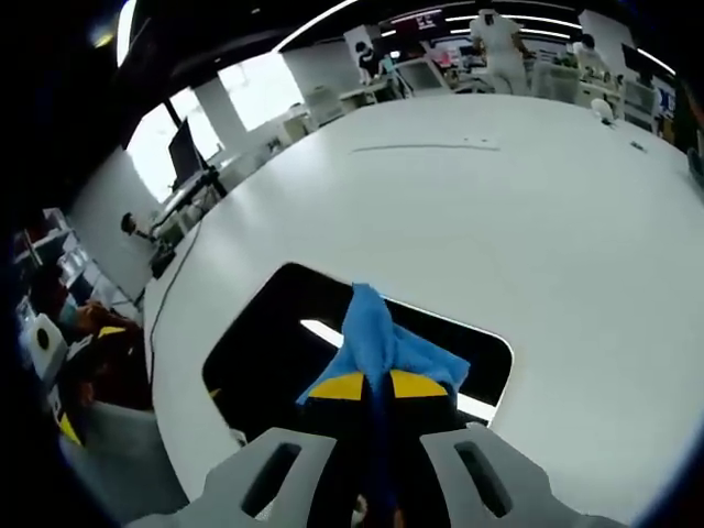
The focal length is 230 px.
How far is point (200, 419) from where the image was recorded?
5.57 inches

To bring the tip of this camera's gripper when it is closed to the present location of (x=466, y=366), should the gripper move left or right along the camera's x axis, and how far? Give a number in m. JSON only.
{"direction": "right", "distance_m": 0.043}

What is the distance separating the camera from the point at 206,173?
24.69 inches

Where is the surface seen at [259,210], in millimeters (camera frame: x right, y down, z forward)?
(-207, -112, 401)

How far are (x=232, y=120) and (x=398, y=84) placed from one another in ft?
10.824

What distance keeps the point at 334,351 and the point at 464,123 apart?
0.495m

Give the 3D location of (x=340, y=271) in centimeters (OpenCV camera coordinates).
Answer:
(-2.4, 0.2, 21.0)

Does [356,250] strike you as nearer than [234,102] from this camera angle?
Yes

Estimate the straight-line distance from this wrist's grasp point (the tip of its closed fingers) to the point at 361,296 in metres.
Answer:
0.043

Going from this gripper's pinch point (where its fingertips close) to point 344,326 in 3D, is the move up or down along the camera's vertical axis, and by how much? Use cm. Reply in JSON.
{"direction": "up", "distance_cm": 2.2}

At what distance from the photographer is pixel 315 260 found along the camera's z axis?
233 millimetres

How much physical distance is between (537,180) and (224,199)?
2.598 feet

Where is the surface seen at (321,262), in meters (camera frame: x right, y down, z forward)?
(-0.045, -0.007, 0.227)

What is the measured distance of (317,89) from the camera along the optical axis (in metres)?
2.766

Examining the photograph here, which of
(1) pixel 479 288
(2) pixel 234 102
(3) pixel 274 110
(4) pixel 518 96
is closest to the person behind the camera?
(1) pixel 479 288

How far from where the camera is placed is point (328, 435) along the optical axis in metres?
0.060

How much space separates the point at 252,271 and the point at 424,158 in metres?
0.290

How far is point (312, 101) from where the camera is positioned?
2.747 metres

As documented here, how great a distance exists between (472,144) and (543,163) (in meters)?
0.123

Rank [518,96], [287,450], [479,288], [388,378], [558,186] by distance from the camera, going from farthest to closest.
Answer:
[518,96], [558,186], [479,288], [388,378], [287,450]

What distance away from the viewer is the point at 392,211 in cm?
24.5

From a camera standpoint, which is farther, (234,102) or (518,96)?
(234,102)

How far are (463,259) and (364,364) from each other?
0.114m

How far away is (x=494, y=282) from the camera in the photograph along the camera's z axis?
14.9 centimetres

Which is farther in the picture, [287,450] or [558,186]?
[558,186]

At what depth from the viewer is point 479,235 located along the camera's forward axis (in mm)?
182

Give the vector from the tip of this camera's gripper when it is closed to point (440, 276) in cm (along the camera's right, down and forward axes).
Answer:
(4.4, -5.0, 4.1)
